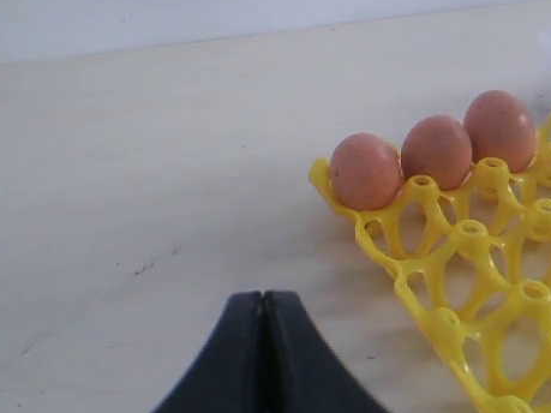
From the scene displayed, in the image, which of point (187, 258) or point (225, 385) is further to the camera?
point (187, 258)

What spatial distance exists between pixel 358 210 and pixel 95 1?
1.317ft

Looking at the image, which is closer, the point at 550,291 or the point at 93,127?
the point at 550,291

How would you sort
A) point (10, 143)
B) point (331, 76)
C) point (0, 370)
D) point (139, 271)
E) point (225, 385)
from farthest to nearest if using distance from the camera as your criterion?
point (331, 76), point (10, 143), point (139, 271), point (0, 370), point (225, 385)

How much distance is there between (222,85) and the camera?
1.890 feet

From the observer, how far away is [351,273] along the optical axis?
1.193ft

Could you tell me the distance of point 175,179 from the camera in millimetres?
446

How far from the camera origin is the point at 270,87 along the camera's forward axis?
0.571 m

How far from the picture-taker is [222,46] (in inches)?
25.83

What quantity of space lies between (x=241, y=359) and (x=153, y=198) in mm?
348

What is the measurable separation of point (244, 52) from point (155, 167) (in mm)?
233

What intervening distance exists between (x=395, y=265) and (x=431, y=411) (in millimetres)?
77

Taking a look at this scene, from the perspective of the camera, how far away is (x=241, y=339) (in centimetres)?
9.7

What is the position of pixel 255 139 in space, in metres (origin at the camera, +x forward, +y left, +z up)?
(0.489, 0.017, 0.056)

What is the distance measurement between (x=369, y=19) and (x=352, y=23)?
0.024m

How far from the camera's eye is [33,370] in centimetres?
31.3

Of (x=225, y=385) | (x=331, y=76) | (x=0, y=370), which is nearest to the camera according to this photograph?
(x=225, y=385)

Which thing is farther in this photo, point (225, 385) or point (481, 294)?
point (481, 294)

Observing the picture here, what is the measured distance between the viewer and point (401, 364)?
31.3 centimetres

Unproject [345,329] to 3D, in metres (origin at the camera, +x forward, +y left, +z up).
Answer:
(0.330, -0.038, -0.067)

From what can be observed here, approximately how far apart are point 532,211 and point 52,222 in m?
0.311

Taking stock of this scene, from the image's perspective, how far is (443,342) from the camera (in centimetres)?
29.6

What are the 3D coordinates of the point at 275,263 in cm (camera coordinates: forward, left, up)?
(37.1, 0.0, -3.6)
